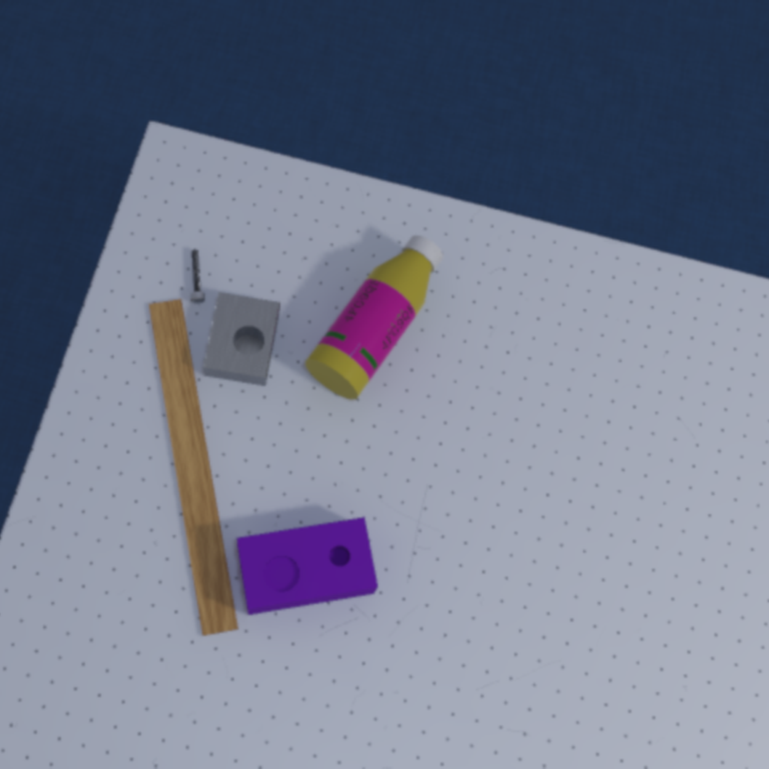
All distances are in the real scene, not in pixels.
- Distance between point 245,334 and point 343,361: 9 cm
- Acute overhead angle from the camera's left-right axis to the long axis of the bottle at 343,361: 57°
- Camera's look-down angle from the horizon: 70°
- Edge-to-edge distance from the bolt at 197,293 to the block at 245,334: 1 cm
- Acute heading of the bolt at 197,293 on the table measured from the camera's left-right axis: 84°
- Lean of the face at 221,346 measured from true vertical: 90°
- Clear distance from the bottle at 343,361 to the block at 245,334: 3 cm
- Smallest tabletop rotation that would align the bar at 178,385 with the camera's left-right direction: 78°
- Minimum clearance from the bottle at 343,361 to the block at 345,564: 9 cm
